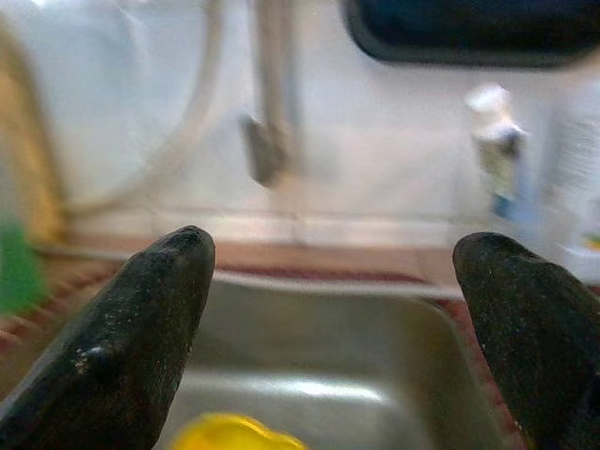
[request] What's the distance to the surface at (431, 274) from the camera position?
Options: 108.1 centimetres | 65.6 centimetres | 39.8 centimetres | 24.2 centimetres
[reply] 39.8 centimetres
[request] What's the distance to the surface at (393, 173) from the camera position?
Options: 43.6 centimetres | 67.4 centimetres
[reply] 43.6 centimetres
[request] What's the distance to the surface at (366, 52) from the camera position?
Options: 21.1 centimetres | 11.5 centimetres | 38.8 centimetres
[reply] 38.8 centimetres
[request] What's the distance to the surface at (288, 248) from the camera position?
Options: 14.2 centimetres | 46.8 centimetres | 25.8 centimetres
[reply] 46.8 centimetres
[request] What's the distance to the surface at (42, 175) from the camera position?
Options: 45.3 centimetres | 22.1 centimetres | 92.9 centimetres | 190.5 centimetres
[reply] 45.3 centimetres
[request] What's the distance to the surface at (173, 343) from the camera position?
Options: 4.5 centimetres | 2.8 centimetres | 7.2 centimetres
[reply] 7.2 centimetres
